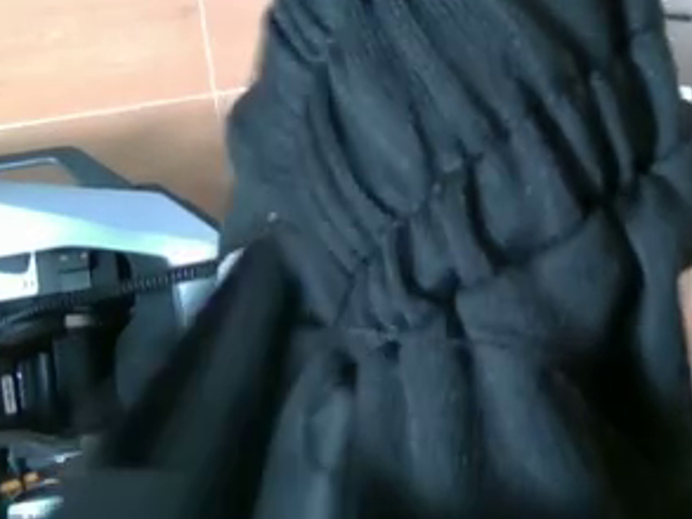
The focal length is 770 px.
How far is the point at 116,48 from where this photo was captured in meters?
1.315

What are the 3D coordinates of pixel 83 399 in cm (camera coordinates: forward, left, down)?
(107.6, 33.9, 18.6)

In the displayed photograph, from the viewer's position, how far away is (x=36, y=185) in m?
1.085

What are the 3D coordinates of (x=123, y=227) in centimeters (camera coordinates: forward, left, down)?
(105.1, 28.1, -4.1)

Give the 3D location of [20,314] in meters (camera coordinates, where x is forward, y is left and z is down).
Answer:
(1.075, 0.416, 0.073)

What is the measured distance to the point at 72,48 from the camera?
131.9 cm

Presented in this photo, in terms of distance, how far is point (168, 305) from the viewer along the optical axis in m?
1.090

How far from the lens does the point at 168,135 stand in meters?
1.292

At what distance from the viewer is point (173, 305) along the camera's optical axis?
3.559ft

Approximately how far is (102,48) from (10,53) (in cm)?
14.2

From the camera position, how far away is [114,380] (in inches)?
42.55

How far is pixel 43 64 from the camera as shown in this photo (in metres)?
1.319

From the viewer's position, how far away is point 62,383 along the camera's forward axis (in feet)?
3.522
